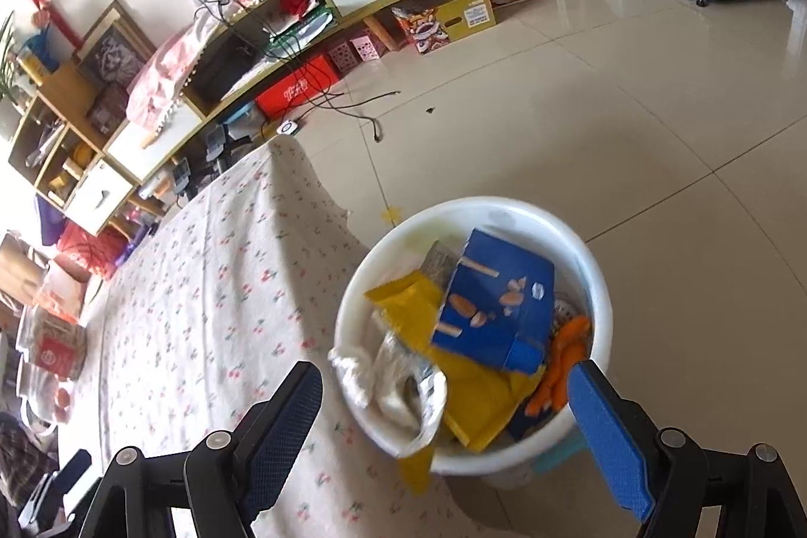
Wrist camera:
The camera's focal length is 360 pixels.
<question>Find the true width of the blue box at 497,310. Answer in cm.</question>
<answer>around 6.9 cm</answer>
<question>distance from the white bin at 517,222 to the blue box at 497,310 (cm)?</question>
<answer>around 7.4 cm</answer>
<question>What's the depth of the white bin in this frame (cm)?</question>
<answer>around 25.8 cm</answer>
